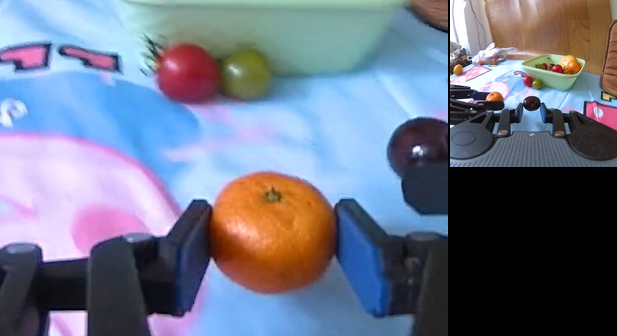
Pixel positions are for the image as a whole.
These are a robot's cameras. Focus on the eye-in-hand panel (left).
Verify: width of the green tomato seen at [246, 73] > 1.3 centimetres? -> Yes.
how far away is the pale green basket seen at [268, 24] from the small orange mandarin seen at [271, 233] -> Approximately 15 centimetres.
In terms of depth, which comes first from the camera: the red tomato seen at [188, 71] or the small orange mandarin seen at [271, 233]? -> The small orange mandarin.
